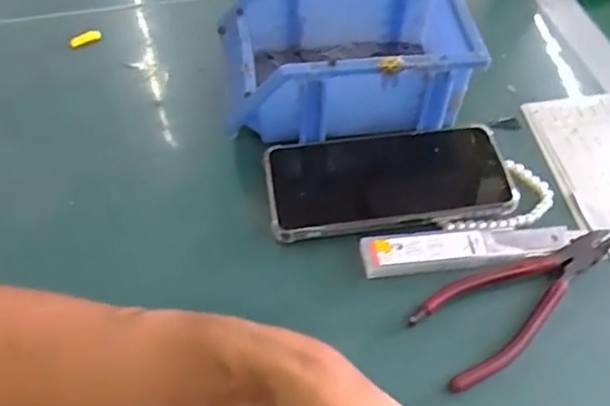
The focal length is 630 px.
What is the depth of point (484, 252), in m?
0.40
